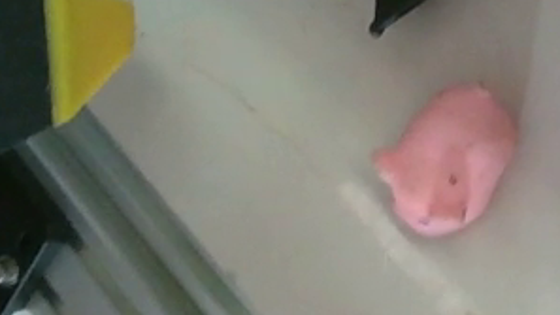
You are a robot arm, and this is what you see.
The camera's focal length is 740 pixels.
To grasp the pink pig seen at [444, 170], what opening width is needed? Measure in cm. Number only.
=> 4.2
